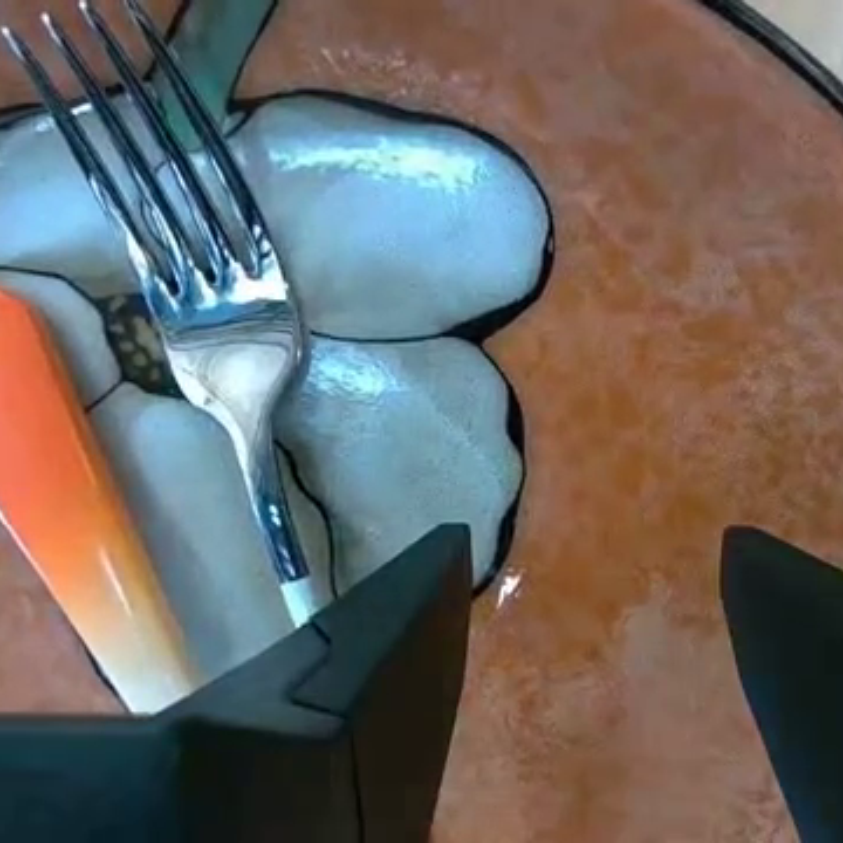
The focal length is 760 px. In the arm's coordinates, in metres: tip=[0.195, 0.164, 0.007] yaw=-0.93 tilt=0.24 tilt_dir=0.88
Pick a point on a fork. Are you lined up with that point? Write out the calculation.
Fork: pixel (190, 211)
Where the gripper would land: (591, 538)
Offset right in the image ~ -0.061 m
Offset up in the image ~ 0.052 m
Image right, in the arm's axes = (cos(yaw), sin(yaw)) = (cos(-0.93), sin(-0.93)) = (0.598, -0.802)
Image up, in the arm's axes = (-sin(yaw), cos(yaw)) = (0.802, 0.598)
Move = offset right * image right + offset up * image up = -0.061 * (0.598, -0.802) + 0.052 * (0.802, 0.598) = (0.005, 0.080) m
New position = tip + move = (0.195, 0.164) + (0.005, 0.080) = (0.200, 0.244) m
Length of the move = sqrt(0.005**2 + 0.080**2) = 0.080 m
Lined up (within 0.02 m)? 0.080 >= 0.02, so no
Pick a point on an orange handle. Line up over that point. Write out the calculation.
Orange handle: pixel (36, 478)
Where the gripper would land: (591, 538)
Offset right in the image ~ -0.089 m
Offset up in the image ~ 0.010 m
Image right, in the arm's axes = (cos(yaw), sin(yaw)) = (cos(-0.93), sin(-0.93)) = (0.598, -0.802)
Image up, in the arm's axes = (-sin(yaw), cos(yaw)) = (0.802, 0.598)
Move = offset right * image right + offset up * image up = -0.089 * (0.598, -0.802) + 0.010 * (0.802, 0.598) = (-0.045, 0.077) m
New position = tip + move = (0.195, 0.164) + (-0.045, 0.077) = (0.150, 0.241) m
Length of the move = sqrt((-0.045)**2 + 0.077**2) = 0.089 m
Already lined up (within 0.02 m)? 0.089 >= 0.02, so no
